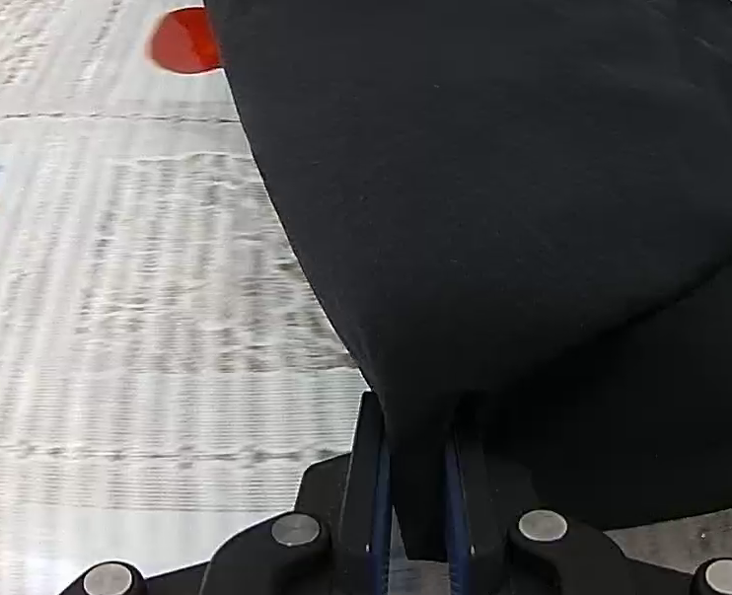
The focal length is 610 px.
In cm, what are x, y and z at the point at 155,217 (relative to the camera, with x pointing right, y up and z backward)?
(-6.1, 2.2, -16.7)

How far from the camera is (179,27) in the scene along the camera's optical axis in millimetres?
228

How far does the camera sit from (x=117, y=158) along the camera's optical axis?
0.18 meters

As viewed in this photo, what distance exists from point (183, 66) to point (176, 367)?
0.13 m

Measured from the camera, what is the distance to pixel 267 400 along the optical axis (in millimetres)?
140

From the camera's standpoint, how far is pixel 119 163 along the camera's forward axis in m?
0.18

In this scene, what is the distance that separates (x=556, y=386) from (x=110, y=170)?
0.14 m

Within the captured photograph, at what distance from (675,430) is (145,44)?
22.9 cm

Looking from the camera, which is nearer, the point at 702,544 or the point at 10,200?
the point at 702,544

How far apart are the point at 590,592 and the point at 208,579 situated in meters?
0.05

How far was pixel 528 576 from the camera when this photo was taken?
7.2 centimetres

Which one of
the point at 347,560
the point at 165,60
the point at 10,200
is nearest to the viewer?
the point at 347,560

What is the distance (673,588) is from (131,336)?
129 mm

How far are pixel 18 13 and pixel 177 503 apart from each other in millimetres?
230

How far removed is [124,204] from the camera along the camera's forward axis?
0.553 ft

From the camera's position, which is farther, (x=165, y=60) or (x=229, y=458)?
(x=165, y=60)

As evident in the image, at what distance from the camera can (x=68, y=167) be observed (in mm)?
174

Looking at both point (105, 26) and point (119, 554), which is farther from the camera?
point (105, 26)

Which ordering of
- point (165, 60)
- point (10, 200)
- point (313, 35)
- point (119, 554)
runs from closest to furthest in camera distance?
point (119, 554) < point (313, 35) < point (10, 200) < point (165, 60)

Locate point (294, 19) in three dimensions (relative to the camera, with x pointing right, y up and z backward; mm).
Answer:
(-18, 67, -136)

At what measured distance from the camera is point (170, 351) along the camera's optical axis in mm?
144

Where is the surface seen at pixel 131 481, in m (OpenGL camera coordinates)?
(-0.052, -0.041, -0.123)

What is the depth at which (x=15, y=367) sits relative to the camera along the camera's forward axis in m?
0.13
